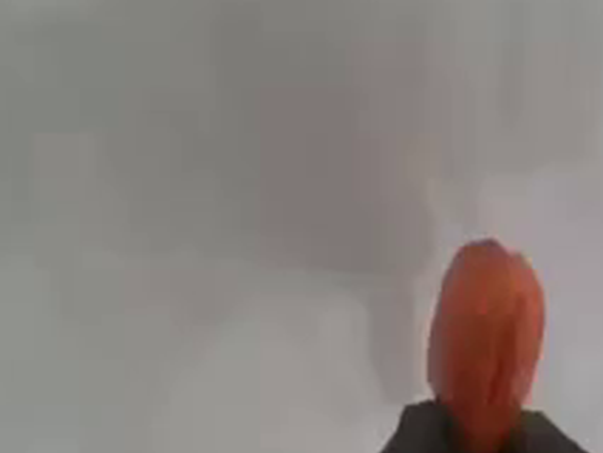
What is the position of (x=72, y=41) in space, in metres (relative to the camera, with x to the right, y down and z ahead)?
(-0.025, -0.021, 0.109)

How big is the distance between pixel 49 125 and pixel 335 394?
0.05 meters

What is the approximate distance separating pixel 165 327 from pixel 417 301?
34 millimetres

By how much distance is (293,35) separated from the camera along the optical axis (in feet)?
0.36

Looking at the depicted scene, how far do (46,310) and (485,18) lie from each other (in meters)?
0.07

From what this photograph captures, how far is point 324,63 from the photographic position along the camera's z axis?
11.2cm

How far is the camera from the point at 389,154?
0.386 feet

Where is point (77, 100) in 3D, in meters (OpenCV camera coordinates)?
(-0.025, -0.014, 0.111)

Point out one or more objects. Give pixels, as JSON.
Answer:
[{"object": "small orange-red pepper", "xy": [482, 341]}]

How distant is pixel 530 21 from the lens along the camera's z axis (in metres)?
0.11

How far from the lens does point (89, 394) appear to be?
0.417ft

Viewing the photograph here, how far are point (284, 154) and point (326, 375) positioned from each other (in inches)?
1.31

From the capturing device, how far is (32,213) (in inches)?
4.57

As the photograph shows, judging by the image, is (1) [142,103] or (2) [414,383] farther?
(2) [414,383]

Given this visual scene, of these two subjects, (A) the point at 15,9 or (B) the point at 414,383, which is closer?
(A) the point at 15,9

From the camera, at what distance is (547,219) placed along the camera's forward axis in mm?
124

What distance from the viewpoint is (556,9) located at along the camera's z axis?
11.3 cm
